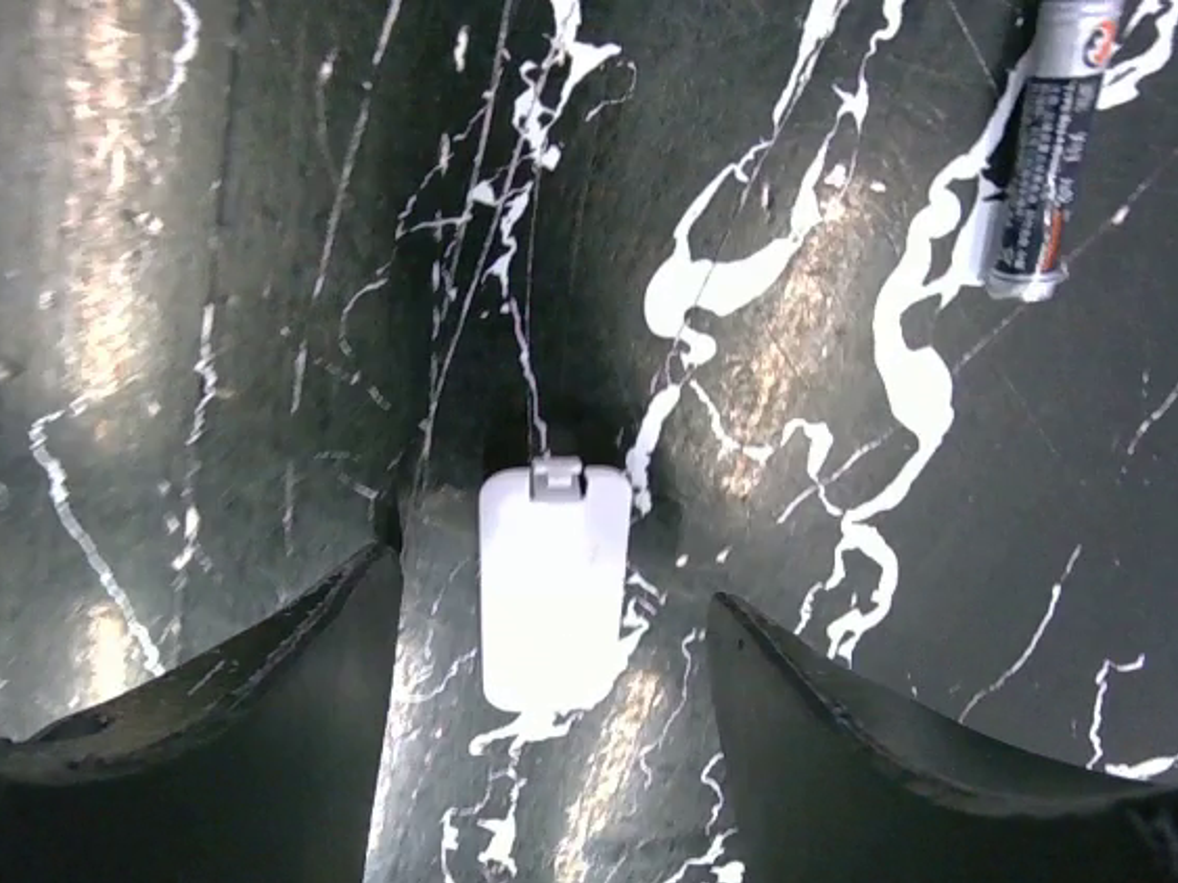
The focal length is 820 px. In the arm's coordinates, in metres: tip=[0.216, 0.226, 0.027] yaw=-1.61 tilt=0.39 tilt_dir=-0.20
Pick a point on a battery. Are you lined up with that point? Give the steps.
Battery: pixel (1078, 30)
Where the gripper would land: (546, 588)
Offset right in the picture ≈ 0.075 m
Offset up in the picture ≈ 0.093 m
Picture right, in the arm's axes = (cos(yaw), sin(yaw)) = (cos(-1.61), sin(-1.61)) = (-0.039, -0.999)
Picture up, in the arm's axes = (-sin(yaw), cos(yaw)) = (0.999, -0.039)
Move = offset right * picture right + offset up * picture up = 0.075 * (-0.039, -0.999) + 0.093 * (0.999, -0.039) = (0.090, -0.079) m
Goal = tip + move = (0.216, 0.226) + (0.090, -0.079) = (0.306, 0.147) m
Length of the move = sqrt(0.090^2 + (-0.079)^2) = 0.120 m
Lined up (within 0.02 m)? 0.120 >= 0.02, so no
